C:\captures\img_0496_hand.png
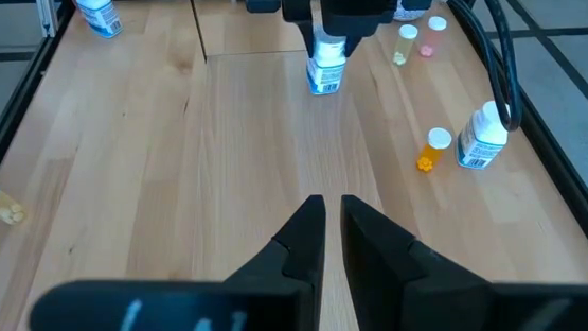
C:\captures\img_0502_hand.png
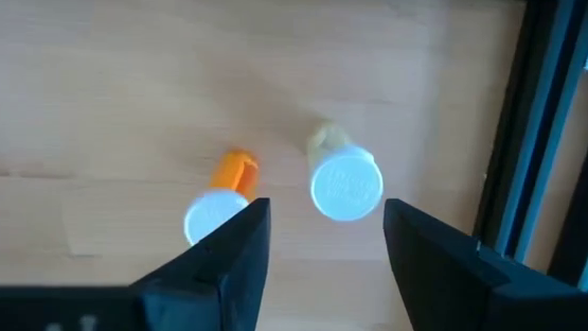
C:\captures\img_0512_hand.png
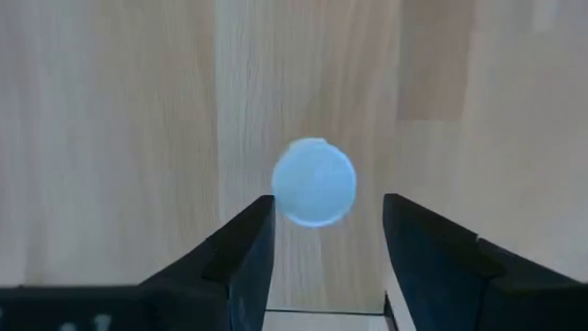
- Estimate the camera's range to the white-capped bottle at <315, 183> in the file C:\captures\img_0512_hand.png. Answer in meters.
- 0.10 meters
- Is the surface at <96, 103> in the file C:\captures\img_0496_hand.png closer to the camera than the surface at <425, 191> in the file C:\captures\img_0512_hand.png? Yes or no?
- no
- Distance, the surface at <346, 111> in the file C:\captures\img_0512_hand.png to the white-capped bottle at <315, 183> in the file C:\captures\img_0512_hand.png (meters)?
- 0.07 meters
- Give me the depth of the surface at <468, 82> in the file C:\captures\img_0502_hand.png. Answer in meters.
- 0.17 meters
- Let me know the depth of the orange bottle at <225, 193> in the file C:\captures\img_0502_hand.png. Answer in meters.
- 0.13 meters
